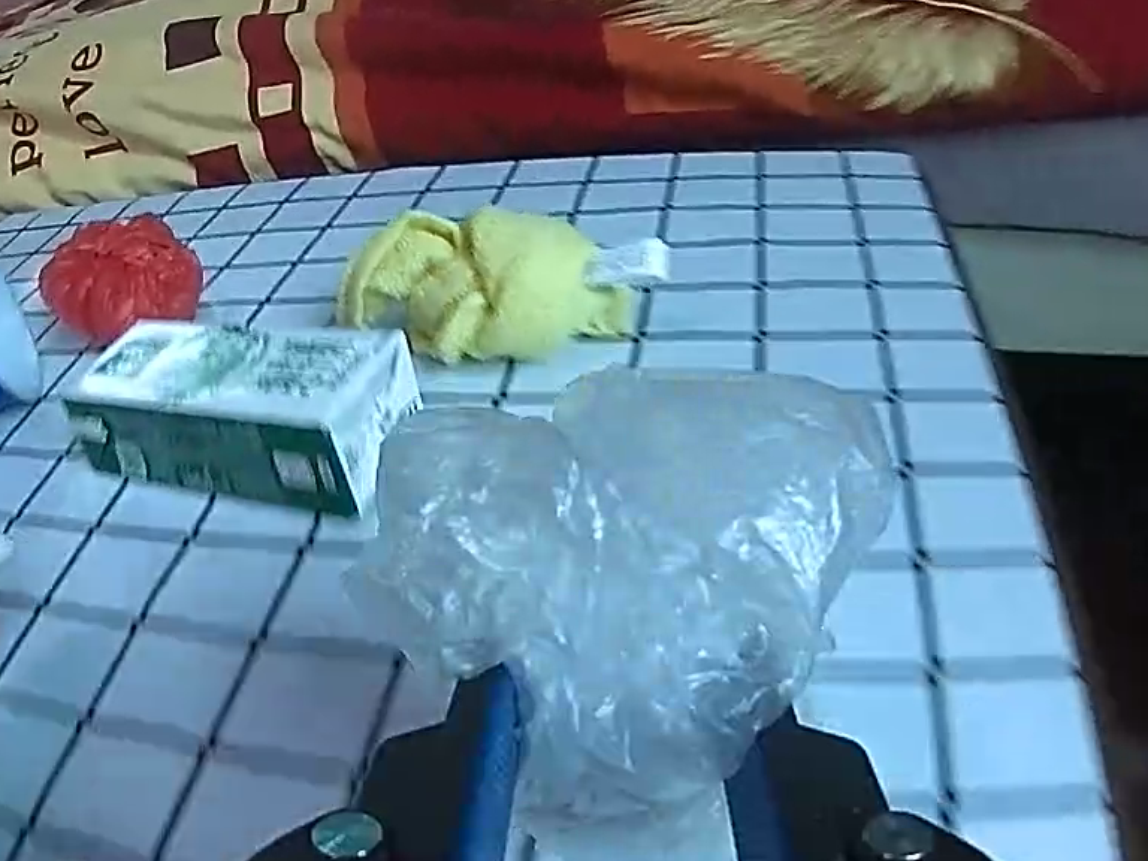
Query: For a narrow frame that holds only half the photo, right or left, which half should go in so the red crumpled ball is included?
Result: Left.
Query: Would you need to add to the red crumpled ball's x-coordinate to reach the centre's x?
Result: Yes.
